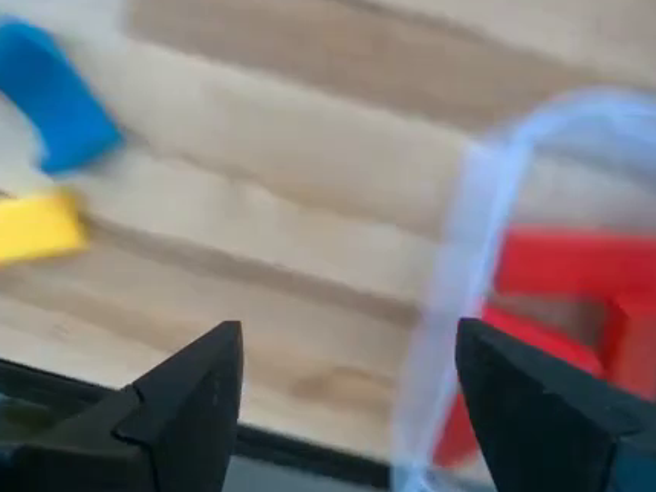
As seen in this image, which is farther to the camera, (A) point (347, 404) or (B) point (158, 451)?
(A) point (347, 404)

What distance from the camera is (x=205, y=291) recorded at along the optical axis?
0.256 m

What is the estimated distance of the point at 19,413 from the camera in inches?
10.55

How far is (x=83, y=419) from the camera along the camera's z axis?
0.062 metres

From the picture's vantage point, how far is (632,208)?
246mm

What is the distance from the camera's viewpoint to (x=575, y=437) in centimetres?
6.7

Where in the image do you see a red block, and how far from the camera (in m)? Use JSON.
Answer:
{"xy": [598, 284], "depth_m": 0.232}

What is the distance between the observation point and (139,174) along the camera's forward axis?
0.788 ft

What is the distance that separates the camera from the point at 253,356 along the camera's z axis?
26.6 cm

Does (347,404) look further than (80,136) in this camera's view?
Yes

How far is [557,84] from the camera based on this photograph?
23.4 centimetres

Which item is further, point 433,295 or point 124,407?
point 433,295

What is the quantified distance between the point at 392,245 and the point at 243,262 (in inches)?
2.98

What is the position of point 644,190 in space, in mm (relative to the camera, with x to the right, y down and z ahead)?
(152, -27, 244)

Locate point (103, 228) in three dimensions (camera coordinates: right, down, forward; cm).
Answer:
(-11.4, -0.9, 24.7)

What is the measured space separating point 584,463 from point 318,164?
19.2cm

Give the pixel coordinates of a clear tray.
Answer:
[482,284]

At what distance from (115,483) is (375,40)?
218 millimetres

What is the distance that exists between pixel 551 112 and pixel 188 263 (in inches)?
7.49
